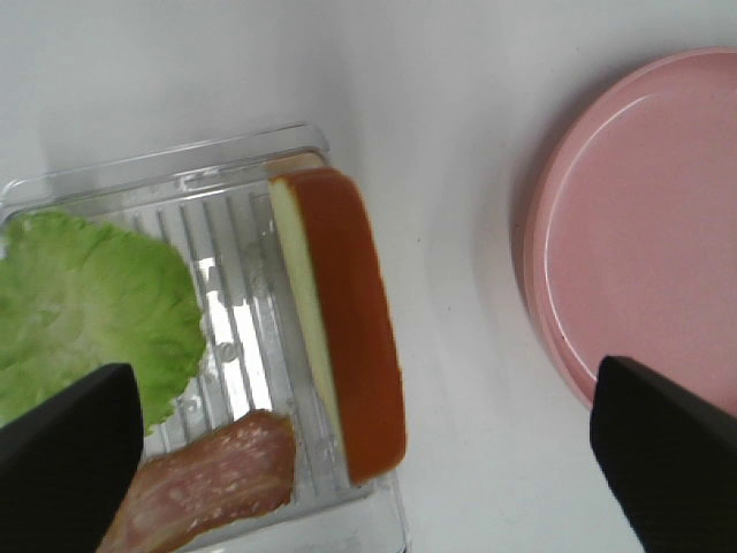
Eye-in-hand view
> In the direction the gripper is pointing, how far off is the bacon, in centimetres?
12.5 centimeters
> how far is the bacon off the gripper centerline, left or right, in centimetres?
left 6.5 centimeters
